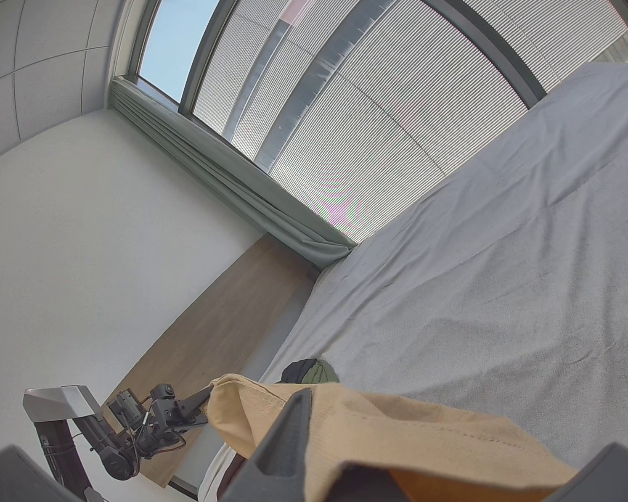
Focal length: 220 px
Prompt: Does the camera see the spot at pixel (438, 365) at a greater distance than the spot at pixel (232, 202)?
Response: nope

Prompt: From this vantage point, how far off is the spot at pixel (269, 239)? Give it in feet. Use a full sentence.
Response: The spot at pixel (269, 239) lies at roughly 4.8 feet from the camera.

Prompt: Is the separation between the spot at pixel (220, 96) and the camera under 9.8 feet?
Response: yep

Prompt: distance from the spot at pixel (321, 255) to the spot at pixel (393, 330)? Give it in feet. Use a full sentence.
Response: Measured in 3D, the distance from the spot at pixel (321, 255) to the spot at pixel (393, 330) is 3.0 feet.

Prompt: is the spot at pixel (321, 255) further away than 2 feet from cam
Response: yep

